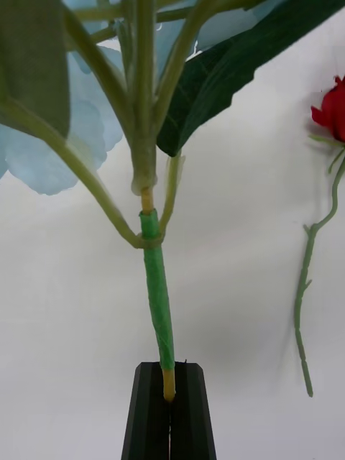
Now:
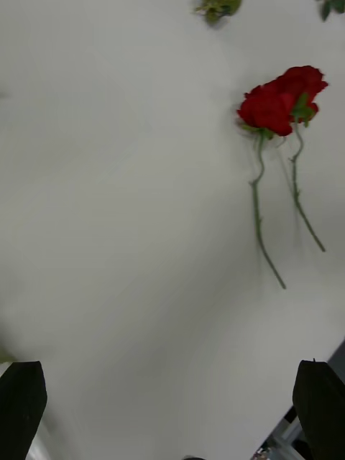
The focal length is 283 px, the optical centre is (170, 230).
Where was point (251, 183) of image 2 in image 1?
[307, 228]
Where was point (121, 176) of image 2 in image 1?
[89, 206]
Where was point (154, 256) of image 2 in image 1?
[122, 320]
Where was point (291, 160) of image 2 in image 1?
out of view
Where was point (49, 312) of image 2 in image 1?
out of view
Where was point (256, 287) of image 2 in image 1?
[270, 376]
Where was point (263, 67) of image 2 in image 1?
out of view
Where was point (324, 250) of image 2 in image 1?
out of view
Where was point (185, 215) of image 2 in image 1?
[180, 268]
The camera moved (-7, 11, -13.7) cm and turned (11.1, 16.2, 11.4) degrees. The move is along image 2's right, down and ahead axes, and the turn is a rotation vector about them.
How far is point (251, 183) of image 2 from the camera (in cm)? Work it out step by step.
Match in image 1: (307, 228)
Lens distortion: small
Corrected for the turn = (307, 228) rotated by (-11.1, -16.2, -11.4) degrees = (222, 264)
Disparity in y = 264 − 183 = 81 px
Pixels from centre = 264 − 230 = 34 px
Depth = (focal length × move down − pixels from centre × move ahead) / disparity = (283 × 11 − 34 × (-13.7)) / 81 = (3113 − (-465.8)) / 81 = 3578.8 / 81 = 44.2 cm
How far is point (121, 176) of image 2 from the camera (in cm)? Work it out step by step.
Match in image 1: (89, 206)
Lens distortion: small
Corrected for the turn = (89, 206) rotated by (-11.1, -16.2, -11.4) degrees = (-7, 289)
Disparity in x = -7 − 121 = -128 px
Pixels from centre = -7 − 170 = -177 px
Depth = (focal length × move right − pixels from centre × move ahead) / disparity = (283 × (-7) − (-177) × (-13.7)) / (-128) = (-1981 − 2424.9) / (-128) = -4405.9 / (-128) = 34.4 cm
